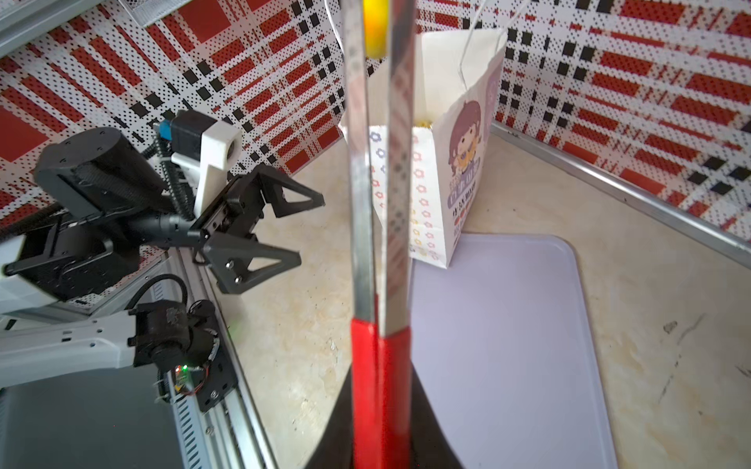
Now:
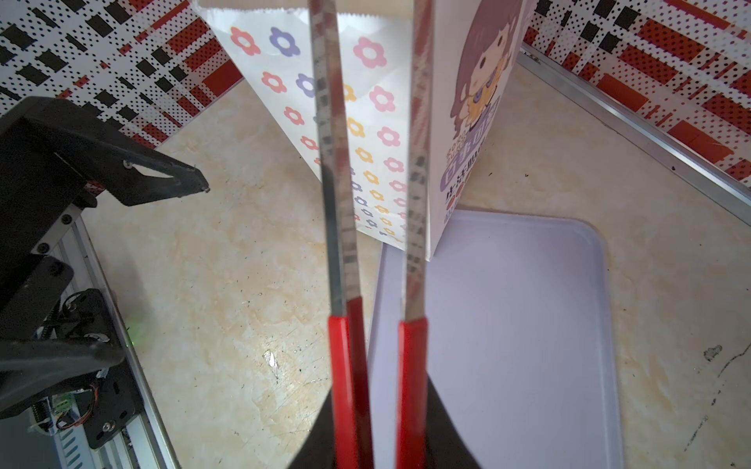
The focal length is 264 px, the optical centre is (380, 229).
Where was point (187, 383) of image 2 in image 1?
[270, 364]
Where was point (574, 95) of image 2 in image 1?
[545, 156]
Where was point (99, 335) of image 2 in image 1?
[211, 330]
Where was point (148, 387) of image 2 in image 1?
[241, 369]
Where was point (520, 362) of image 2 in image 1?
[519, 339]
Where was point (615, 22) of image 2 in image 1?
[562, 110]
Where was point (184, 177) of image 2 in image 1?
[317, 197]
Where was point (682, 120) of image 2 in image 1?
[625, 167]
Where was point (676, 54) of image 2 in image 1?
[604, 126]
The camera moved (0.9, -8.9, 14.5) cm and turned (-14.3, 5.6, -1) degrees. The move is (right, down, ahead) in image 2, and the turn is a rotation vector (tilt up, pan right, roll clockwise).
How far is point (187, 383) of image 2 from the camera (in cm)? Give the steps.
Same point in image 1: (270, 364)
Lens distortion: small, but non-square pixels can throw off triangulation
Depth by eye ~ 35.1 cm
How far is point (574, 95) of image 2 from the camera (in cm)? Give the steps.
Same point in image 1: (545, 156)
Lens distortion: small, but non-square pixels can throw off triangulation
Depth by eye ~ 39.5 cm
